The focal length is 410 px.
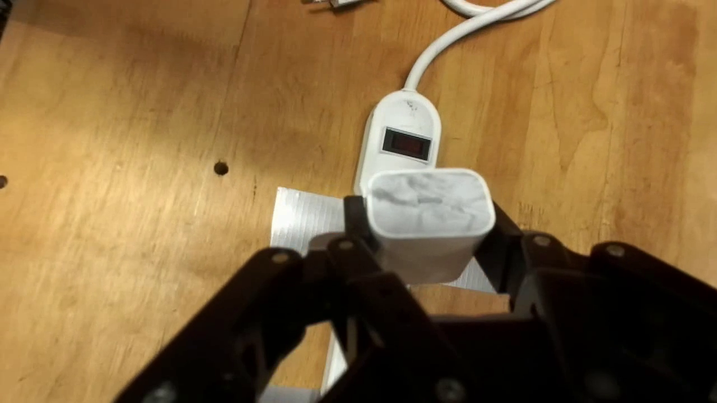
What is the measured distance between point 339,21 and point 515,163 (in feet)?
0.57

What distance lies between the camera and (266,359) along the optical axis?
102 millimetres

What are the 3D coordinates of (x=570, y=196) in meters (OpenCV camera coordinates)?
(0.170, -0.006, 0.333)

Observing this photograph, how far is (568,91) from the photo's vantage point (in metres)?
0.34

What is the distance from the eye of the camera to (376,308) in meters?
0.09

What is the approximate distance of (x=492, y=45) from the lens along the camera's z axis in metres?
0.33

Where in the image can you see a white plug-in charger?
(432, 204)

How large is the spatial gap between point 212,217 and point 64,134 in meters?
0.11

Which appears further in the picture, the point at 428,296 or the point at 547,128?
the point at 547,128

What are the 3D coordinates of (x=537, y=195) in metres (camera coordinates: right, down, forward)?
(0.141, -0.006, 0.327)

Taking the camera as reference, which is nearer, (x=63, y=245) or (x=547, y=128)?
(x=63, y=245)

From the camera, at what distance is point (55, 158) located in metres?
0.26

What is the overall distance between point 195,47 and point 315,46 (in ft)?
0.28

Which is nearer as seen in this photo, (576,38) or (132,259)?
(132,259)

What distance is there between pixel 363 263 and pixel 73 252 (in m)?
0.23

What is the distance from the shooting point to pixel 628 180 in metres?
0.34

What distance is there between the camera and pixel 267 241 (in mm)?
283

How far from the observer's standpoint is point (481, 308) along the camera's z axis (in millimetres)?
307
